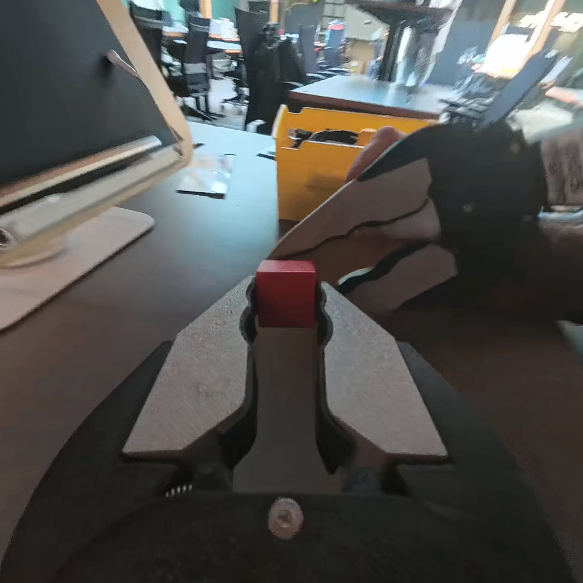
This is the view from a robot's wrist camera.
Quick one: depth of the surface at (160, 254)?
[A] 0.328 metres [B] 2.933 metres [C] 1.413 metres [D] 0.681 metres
[A] 0.328 metres

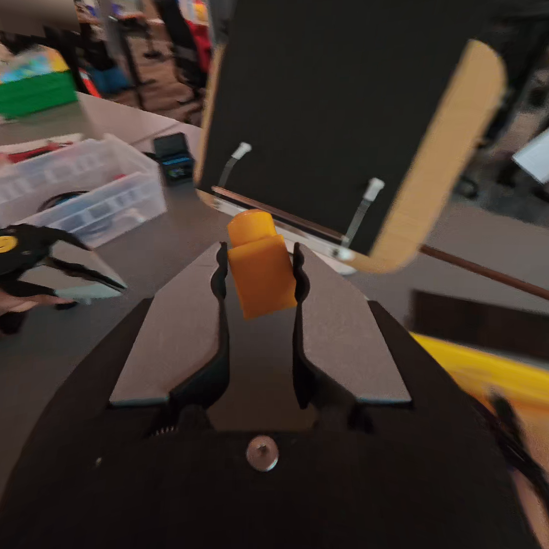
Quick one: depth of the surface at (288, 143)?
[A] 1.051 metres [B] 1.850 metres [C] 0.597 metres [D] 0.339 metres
[D] 0.339 metres

